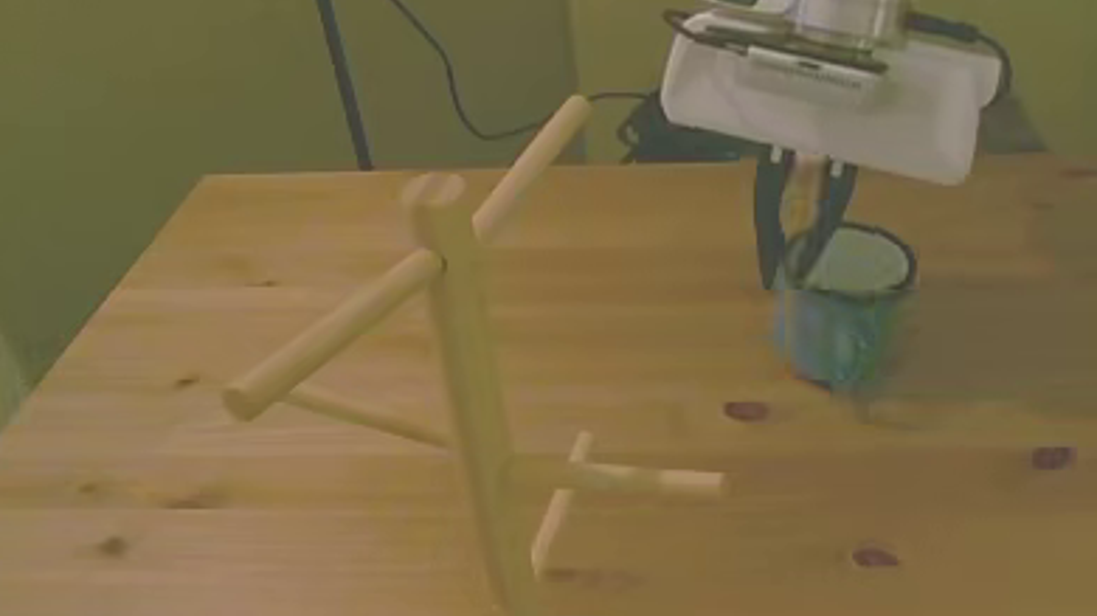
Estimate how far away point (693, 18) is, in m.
0.678
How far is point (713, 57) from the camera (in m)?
0.691
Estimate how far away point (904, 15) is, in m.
0.649
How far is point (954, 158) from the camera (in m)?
0.659
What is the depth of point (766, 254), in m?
0.720
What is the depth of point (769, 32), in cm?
66.5
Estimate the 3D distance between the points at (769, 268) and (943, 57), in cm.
17.5
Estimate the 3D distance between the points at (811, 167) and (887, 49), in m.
0.088
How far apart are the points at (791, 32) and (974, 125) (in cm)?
12.2
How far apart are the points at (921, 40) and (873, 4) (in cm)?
4.7
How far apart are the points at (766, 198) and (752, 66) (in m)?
0.085
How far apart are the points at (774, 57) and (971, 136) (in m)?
0.128
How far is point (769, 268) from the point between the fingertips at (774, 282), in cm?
1.7
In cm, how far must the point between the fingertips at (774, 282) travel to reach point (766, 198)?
6.1
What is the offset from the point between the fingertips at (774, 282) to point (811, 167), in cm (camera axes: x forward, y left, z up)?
-4.0, -2.0, 7.4
